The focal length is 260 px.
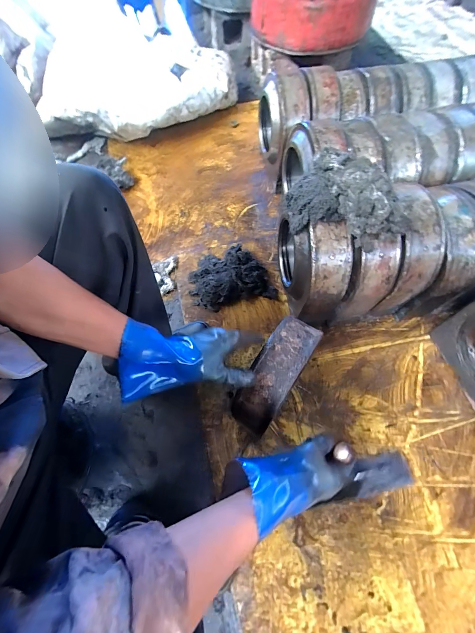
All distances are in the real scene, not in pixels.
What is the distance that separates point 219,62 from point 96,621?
1581mm

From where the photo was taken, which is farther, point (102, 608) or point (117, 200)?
point (117, 200)

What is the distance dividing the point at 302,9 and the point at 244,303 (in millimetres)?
1200

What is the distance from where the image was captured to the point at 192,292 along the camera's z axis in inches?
32.62

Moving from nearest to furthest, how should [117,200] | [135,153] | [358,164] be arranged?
[117,200]
[358,164]
[135,153]

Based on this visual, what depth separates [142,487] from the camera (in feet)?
2.010

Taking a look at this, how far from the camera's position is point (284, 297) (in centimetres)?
82.7

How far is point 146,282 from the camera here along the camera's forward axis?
514 mm

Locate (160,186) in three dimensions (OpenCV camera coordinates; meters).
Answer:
(-0.309, -0.517, 1.055)

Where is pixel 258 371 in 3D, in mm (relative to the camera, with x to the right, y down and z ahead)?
(37, 97, 471)

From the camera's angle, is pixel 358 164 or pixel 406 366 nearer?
pixel 358 164

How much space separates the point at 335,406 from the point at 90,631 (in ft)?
2.014

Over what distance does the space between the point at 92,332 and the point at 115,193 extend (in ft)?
0.709

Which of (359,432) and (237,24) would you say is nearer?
(359,432)

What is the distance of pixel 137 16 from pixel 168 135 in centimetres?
72.5

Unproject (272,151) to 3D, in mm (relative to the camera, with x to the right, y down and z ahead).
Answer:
(127, -594, 951)

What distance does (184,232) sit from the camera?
0.956 meters

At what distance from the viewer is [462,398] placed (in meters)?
0.684

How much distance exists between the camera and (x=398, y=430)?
652 millimetres

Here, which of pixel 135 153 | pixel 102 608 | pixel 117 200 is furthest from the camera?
pixel 135 153

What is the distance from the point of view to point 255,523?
1.019ft

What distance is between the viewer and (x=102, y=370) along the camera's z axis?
76.3cm

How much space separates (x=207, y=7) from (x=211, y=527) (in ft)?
7.021
